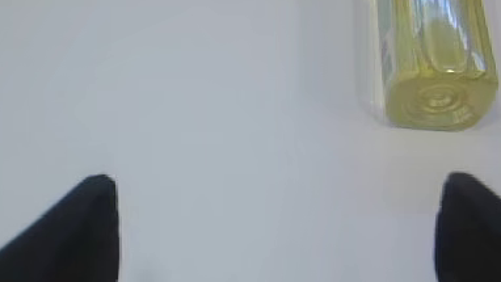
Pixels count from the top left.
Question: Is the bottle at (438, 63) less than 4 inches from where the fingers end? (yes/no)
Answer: no

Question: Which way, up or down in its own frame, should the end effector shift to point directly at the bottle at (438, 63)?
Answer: down

